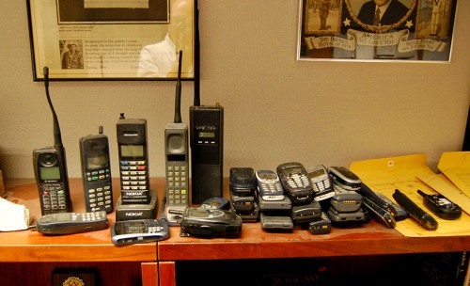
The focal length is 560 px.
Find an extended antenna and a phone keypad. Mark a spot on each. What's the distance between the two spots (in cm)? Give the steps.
Extended antenna: at (196, 60), depth ~ 122.1 cm
Phone keypad: at (177, 184), depth ~ 108.4 cm
Gap across the image ~ 26.0 cm
Depth gap = 122.1 - 108.4 = 13.7 cm
Distance = sqrt(gap across the image**2 + depth gap**2) = sqrt(26.0**2 + 13.7**2) = 29.4 cm
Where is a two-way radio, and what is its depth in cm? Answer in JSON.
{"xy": [204, 139], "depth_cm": 110.0}
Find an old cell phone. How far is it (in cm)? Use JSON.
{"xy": [176, 154], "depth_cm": 105.8}
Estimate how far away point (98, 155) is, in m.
1.067
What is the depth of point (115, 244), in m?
1.000
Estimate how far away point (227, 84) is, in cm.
128.5
